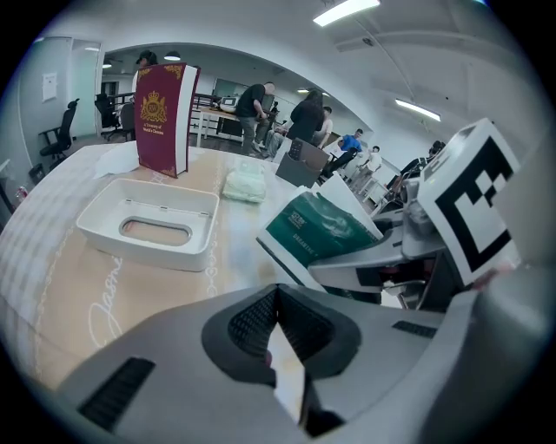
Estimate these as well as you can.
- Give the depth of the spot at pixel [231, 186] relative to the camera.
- 287 mm
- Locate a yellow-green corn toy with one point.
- no yellow-green corn toy visible
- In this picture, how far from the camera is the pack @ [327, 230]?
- 128 mm
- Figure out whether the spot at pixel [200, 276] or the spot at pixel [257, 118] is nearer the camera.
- the spot at pixel [200, 276]
